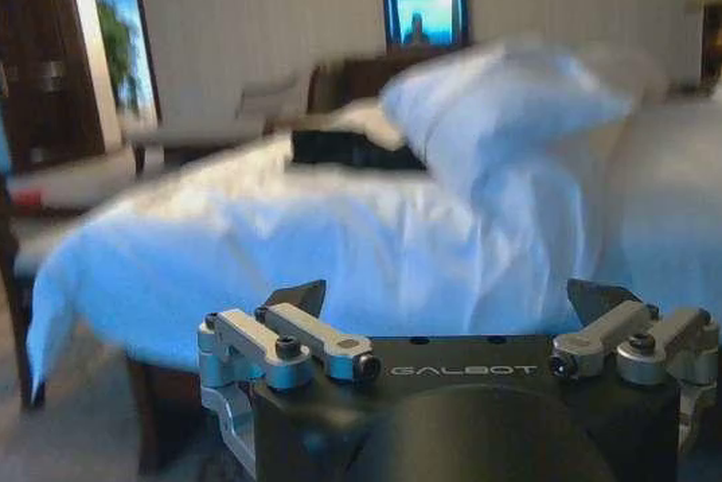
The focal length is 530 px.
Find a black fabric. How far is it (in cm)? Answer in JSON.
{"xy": [313, 147], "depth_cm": 128.0}
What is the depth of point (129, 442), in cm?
142.9
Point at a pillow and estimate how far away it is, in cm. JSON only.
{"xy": [477, 108], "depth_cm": 94.0}
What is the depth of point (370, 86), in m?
4.11
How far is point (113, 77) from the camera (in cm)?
559.6
